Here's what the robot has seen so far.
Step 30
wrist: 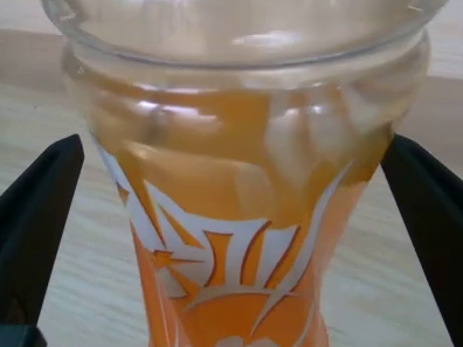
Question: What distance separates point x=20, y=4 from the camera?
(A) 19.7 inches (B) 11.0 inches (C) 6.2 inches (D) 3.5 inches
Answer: (A)

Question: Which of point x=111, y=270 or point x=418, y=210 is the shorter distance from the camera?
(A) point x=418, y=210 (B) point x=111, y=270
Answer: (A)

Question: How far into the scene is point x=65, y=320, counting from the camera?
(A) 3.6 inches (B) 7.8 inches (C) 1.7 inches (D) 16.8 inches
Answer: (B)

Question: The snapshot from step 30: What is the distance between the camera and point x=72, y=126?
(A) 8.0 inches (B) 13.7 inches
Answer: (B)

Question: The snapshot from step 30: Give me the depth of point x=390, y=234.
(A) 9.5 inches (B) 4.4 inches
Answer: (A)

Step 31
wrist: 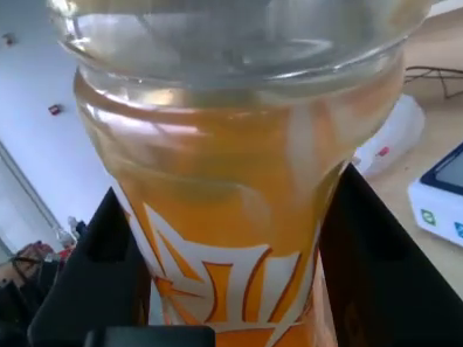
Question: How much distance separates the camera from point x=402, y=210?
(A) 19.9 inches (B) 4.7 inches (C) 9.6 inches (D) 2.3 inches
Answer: (A)

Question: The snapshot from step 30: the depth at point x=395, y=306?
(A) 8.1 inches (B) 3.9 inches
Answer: (A)

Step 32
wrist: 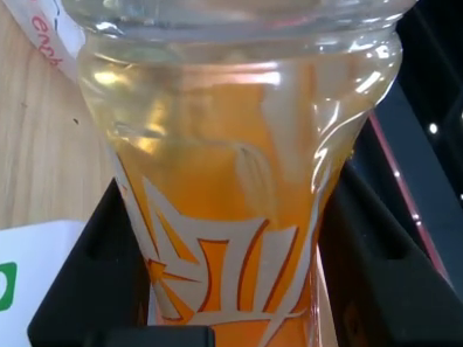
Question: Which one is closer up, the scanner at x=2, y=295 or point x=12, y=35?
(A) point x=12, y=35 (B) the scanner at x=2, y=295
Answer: (B)

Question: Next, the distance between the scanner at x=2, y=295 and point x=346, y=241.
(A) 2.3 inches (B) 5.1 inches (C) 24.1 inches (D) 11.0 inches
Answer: (B)

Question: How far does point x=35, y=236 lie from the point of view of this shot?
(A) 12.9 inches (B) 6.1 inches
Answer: (B)

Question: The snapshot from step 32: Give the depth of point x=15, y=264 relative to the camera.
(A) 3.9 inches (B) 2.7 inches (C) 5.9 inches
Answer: (C)

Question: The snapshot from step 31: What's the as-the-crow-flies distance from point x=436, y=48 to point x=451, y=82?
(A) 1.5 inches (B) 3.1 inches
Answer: (B)

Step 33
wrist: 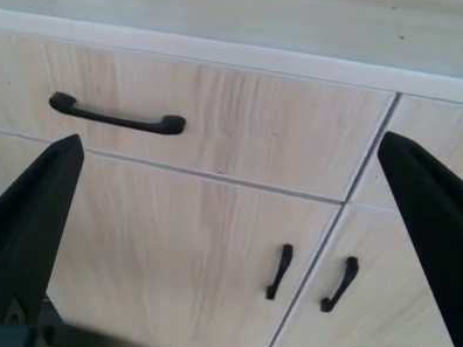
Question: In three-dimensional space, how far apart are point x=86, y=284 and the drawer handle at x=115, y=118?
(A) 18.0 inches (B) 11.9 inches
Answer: (A)

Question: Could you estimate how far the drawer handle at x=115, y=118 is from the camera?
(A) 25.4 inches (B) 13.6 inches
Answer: (B)

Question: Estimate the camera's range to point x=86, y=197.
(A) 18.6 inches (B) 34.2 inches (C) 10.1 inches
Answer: (A)

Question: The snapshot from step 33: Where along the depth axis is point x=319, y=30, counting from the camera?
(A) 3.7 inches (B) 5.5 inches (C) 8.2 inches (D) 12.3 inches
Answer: (D)

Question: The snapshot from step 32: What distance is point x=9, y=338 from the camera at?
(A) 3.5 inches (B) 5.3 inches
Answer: (B)

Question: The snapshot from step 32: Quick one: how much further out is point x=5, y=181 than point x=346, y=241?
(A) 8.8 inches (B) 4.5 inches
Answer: (B)

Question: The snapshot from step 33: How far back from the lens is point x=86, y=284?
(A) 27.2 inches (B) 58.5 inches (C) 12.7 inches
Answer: (A)

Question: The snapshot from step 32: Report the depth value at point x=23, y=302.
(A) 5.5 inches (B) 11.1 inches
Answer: (A)

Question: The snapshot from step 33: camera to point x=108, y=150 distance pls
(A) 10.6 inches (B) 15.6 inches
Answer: (B)

